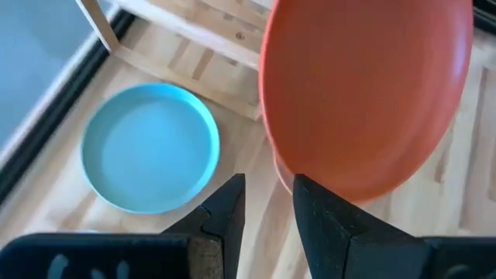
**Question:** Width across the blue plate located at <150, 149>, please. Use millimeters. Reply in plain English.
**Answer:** I'd say 187 mm.

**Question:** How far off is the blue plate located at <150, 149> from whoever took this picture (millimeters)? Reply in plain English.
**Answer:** The blue plate located at <150, 149> sits about 365 mm away.

